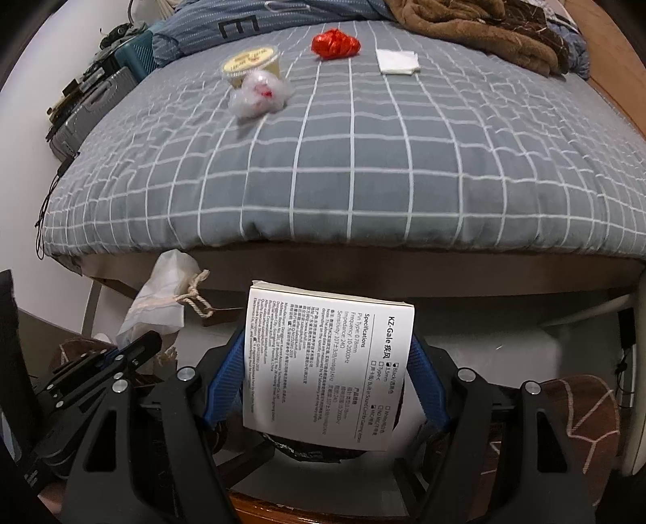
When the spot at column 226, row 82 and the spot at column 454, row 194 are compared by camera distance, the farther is the spot at column 226, row 82.
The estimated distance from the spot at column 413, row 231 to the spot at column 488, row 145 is 129 millimeters.
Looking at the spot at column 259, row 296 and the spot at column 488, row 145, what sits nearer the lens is the spot at column 259, row 296.
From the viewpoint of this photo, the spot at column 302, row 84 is 287 millimeters away.
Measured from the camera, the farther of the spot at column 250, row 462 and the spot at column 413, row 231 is the spot at column 250, row 462.
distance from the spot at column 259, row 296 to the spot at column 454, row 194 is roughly 183 millimeters
